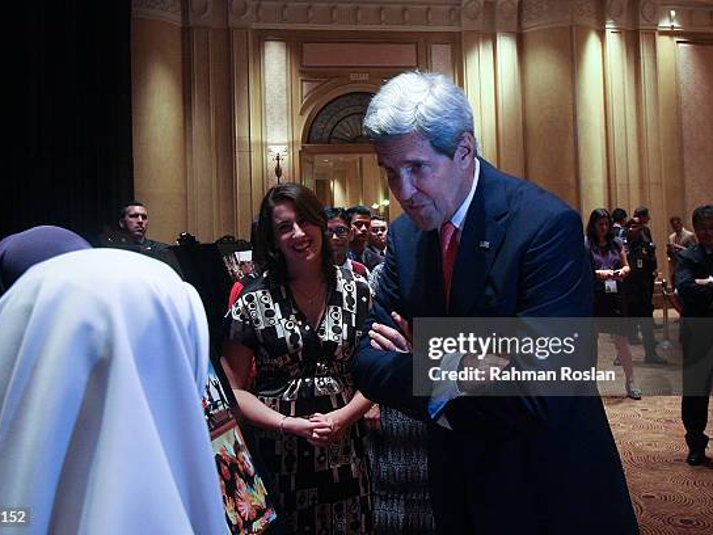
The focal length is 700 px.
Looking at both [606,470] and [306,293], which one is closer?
[606,470]

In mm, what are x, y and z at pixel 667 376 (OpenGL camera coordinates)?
(3281, -1154, -7463)

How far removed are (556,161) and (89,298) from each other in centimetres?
1275

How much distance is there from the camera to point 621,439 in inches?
204

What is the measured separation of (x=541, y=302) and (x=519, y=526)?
1.49ft

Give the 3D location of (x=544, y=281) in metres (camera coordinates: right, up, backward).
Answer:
(0.37, -0.03, -1.39)

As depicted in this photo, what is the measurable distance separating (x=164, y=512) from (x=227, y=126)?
477 inches

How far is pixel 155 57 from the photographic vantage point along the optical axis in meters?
11.7

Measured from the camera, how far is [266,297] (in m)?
2.40

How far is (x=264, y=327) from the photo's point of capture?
2335mm

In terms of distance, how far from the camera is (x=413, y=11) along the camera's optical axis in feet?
43.3

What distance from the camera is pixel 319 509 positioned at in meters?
2.30

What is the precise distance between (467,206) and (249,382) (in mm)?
1238

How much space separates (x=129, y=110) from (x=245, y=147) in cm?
272

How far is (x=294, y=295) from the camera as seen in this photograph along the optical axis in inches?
96.3

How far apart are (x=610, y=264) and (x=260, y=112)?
772 centimetres

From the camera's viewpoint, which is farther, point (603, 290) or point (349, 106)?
point (349, 106)

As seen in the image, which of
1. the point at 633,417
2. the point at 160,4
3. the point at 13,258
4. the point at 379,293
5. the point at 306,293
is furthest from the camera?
the point at 160,4

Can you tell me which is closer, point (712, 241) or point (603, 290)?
point (712, 241)

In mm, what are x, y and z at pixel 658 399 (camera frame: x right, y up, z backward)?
(2796, -1220, -6549)

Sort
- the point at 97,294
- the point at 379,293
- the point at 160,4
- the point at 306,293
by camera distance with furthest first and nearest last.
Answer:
the point at 160,4 > the point at 306,293 > the point at 379,293 > the point at 97,294

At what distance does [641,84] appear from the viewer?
1331 cm

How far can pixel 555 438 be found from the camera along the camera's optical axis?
1.43 meters
